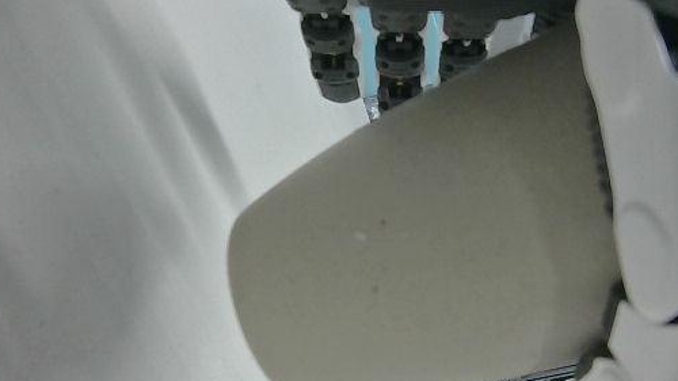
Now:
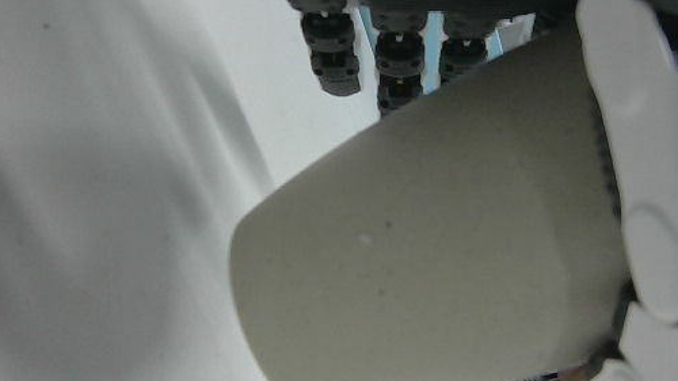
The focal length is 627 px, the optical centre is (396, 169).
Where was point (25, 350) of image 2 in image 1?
out of view
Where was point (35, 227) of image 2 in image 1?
out of view
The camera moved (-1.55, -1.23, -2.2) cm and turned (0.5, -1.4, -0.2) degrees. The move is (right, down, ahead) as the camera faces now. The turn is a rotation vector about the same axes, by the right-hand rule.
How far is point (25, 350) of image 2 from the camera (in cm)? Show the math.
Same point in image 1: out of view, so can't triangulate
Depth by eye ~ 13.8 cm
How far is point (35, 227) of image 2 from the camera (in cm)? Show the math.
Same point in image 1: out of view, so can't triangulate
Depth by eye ~ 15.0 cm
